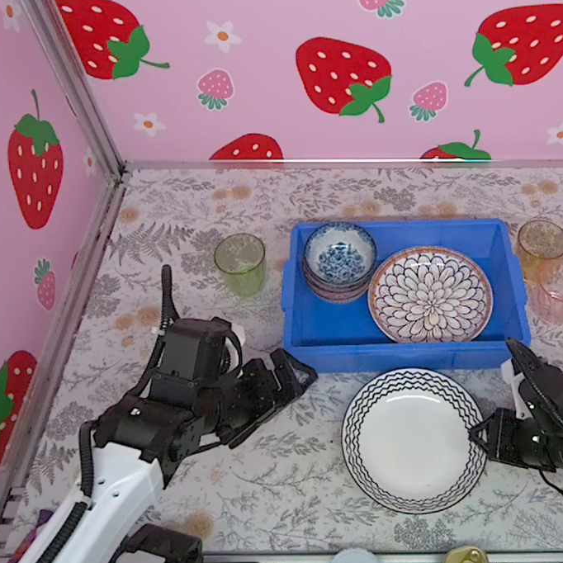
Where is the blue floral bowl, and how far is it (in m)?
(339, 253), 1.008 m
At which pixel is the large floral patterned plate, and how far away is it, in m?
(421, 295), 1.027 m
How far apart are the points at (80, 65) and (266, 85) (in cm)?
33.1
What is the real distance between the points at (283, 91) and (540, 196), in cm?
54.2
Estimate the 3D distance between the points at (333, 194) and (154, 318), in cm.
40.4
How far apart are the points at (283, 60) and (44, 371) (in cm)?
67.0
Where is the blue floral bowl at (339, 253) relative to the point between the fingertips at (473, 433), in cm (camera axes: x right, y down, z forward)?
-20.0, -25.3, 13.6
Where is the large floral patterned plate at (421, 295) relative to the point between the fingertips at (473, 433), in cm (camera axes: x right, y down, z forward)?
-6.2, -18.0, 15.6
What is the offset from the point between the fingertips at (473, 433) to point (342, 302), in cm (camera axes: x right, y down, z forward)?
-19.5, -17.6, 10.1
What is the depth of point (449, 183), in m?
1.214
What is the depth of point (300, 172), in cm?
123.9
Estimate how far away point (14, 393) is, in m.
0.937
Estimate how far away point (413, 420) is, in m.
0.893
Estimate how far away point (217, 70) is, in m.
1.110
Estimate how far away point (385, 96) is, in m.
1.161
